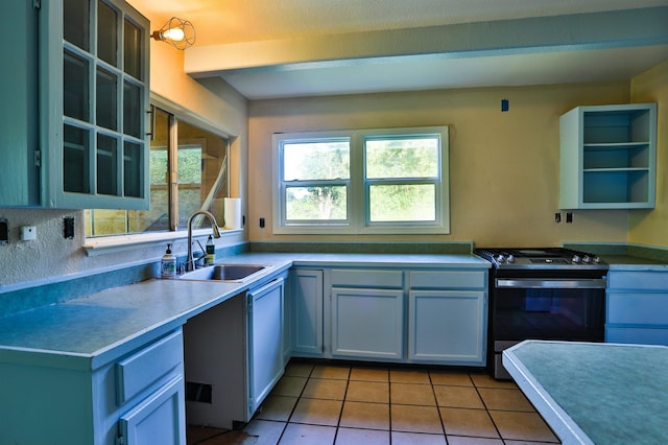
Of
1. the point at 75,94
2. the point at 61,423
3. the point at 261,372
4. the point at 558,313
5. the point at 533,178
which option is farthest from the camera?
the point at 533,178

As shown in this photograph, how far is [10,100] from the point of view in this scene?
1071 millimetres

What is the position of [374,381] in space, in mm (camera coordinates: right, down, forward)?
(304, 1205, 2572)

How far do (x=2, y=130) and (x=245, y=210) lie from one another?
7.86 ft

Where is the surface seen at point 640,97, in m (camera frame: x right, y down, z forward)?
(2.64, -1.07, 2.92)

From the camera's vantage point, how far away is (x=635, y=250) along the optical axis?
116 inches

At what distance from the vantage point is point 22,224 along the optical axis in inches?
53.2

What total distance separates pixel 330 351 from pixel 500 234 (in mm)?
1887

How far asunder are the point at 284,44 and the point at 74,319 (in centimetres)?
198

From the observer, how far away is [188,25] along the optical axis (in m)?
2.12

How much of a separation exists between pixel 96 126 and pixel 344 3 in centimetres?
143

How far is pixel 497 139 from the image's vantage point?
316cm

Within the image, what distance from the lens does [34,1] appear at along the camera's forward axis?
1.08 metres

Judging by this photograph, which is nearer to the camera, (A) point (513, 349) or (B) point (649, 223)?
(A) point (513, 349)

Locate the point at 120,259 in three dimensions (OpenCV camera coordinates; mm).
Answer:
(-1150, 200, 1831)

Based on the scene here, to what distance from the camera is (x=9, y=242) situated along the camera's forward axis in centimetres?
130

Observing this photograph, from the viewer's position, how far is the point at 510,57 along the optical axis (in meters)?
2.54

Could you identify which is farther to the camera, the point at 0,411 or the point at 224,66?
the point at 224,66

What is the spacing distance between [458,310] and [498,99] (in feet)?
6.47

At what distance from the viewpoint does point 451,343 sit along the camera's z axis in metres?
2.66

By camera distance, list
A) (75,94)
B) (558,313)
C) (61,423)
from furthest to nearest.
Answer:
(558,313) > (75,94) > (61,423)

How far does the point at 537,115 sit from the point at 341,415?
3.00 m

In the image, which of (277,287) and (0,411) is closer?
(0,411)
